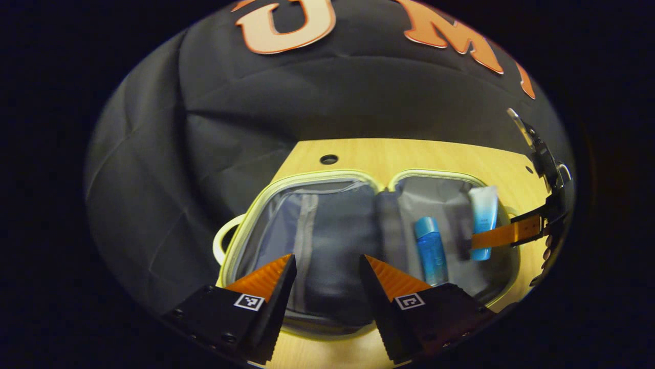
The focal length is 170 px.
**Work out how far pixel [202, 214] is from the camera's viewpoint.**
Close to 565mm.

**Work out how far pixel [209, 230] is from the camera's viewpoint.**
Close to 587mm.

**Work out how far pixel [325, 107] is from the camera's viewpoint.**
Close to 435mm.

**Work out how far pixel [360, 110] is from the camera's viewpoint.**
Close to 427mm.

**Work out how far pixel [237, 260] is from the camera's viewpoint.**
Close to 197mm.

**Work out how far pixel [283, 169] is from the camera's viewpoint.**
Close to 489mm.

